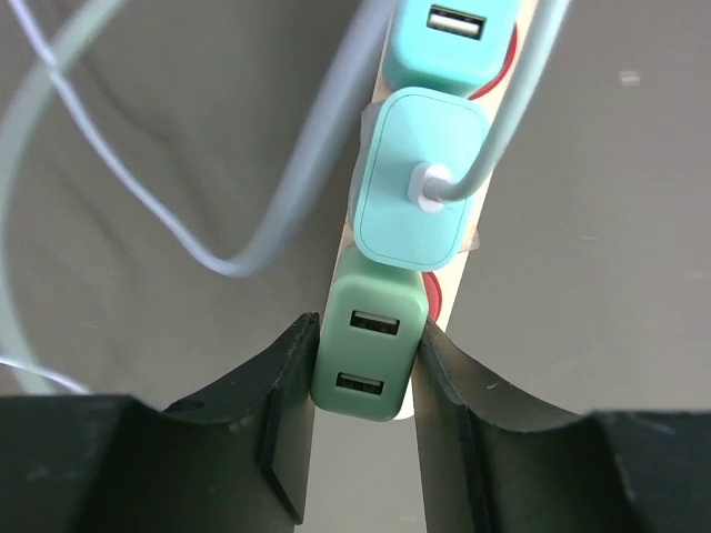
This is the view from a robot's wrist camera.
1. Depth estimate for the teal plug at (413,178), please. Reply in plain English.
3.9 inches, roughly.
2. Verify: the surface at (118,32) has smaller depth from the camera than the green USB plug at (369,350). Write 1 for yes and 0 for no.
0
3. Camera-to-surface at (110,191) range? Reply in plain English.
Depth: 6.3 inches.
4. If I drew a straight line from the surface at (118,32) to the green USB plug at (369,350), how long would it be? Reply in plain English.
Around 5.4 inches, point to point.
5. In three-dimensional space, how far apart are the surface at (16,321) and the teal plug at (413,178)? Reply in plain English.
Around 6.6 inches.
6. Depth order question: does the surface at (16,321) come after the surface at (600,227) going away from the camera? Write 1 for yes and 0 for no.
0
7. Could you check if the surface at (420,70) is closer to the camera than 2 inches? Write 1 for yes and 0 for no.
0
